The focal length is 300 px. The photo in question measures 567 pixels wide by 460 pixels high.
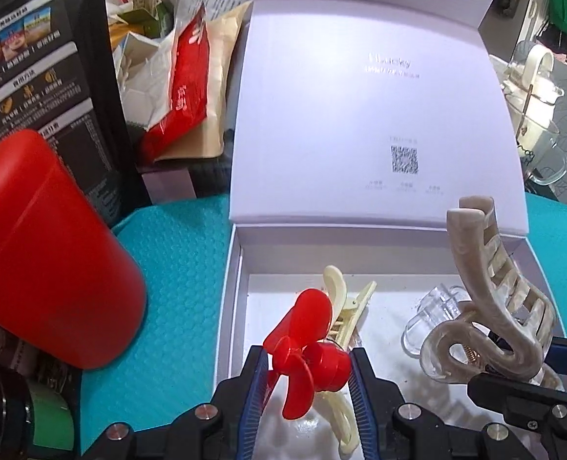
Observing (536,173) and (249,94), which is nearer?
(249,94)

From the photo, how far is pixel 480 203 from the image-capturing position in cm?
10.2

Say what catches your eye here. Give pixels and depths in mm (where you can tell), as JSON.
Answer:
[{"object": "open white box", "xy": [236, 299], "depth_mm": 173}, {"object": "red can", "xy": [36, 249]}, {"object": "teal mat", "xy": [178, 299], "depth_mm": 210}, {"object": "yellow clip", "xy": [347, 307], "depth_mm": 167}, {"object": "red fan", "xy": [305, 360], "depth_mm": 101}]

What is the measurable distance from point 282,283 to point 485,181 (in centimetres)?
17.0

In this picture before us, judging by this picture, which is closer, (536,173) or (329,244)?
(329,244)

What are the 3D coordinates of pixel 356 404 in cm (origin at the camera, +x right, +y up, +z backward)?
(2.5, -6.0, -8.8)

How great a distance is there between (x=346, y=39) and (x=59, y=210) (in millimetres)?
229

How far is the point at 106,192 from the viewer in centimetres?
22.1

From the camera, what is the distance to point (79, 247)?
0.460 feet

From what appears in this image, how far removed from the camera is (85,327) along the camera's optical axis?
0.489ft

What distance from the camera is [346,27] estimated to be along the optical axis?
0.676ft

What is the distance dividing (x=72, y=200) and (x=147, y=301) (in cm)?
10.3

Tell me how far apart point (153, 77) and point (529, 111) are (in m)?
0.434

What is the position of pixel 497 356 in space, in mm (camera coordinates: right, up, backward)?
(89, -49, -92)

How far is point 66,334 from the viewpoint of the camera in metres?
0.139

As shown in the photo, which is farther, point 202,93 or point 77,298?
point 202,93

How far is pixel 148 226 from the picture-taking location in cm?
25.0

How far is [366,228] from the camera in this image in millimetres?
182
